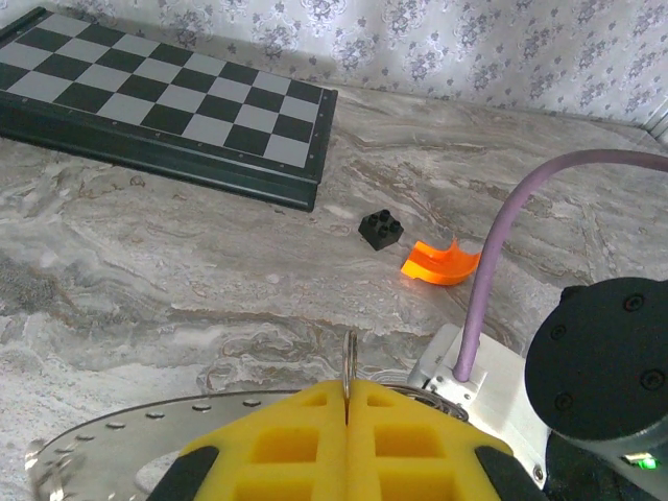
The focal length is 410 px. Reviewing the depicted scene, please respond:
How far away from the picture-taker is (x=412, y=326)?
0.364 metres

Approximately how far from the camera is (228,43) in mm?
558

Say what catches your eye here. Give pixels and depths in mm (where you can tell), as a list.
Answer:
- checkered board (167,99): 417 mm
- keyring (350,360)
- black cube (381,228): 400 mm

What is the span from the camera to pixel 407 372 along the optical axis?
33.5cm

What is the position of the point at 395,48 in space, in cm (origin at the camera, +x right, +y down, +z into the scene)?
(8.4, -30.2, 60.8)

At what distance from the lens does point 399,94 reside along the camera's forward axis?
0.630 metres

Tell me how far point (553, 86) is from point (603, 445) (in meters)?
0.753

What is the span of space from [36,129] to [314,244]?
28.3cm

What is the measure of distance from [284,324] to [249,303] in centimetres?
3.4

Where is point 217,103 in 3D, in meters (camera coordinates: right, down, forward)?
(-0.129, -0.156, 0.432)

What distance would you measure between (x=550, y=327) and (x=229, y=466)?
0.132m

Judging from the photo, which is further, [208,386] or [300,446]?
[208,386]

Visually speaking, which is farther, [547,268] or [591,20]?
[591,20]

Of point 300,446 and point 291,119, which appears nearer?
point 300,446

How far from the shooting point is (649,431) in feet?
0.347

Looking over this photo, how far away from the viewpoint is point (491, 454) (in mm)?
61

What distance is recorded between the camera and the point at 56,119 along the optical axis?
0.372 metres

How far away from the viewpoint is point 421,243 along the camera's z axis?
0.408 metres
